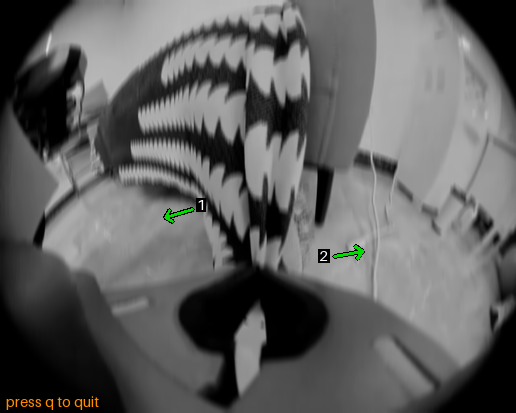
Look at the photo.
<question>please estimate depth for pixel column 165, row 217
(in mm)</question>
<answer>273 mm</answer>
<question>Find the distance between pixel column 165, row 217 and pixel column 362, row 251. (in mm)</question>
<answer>483 mm</answer>
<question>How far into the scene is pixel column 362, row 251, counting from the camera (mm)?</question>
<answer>210 mm</answer>
